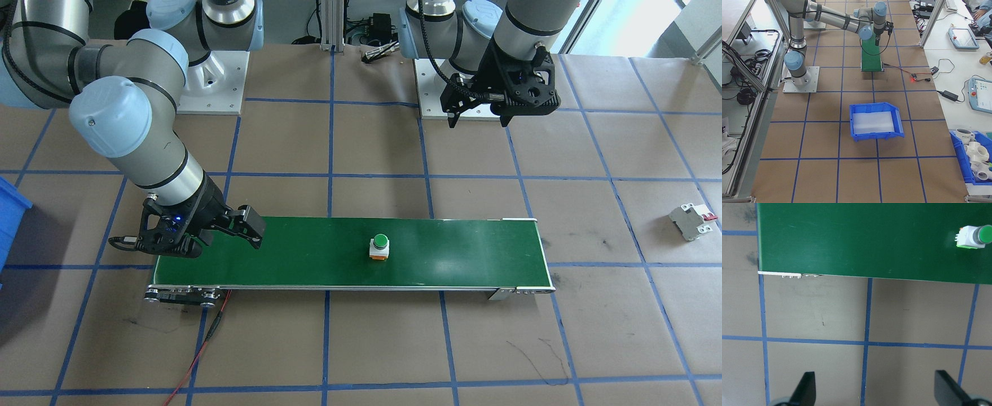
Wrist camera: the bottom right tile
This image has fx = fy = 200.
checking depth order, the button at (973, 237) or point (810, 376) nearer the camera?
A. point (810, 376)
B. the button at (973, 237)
A
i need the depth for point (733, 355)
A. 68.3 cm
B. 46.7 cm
B
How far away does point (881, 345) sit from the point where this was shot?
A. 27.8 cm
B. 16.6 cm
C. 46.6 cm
C
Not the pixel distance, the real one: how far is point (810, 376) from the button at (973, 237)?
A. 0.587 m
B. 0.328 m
B
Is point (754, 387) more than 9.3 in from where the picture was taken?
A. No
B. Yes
B
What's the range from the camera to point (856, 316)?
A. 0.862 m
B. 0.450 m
B
